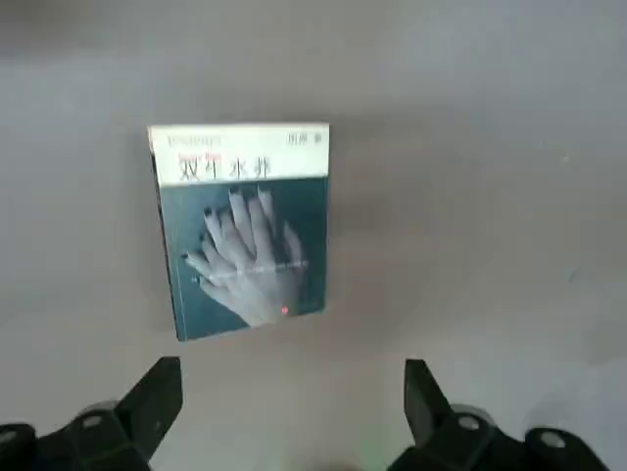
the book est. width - 0.16 m
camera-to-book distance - 0.37 m
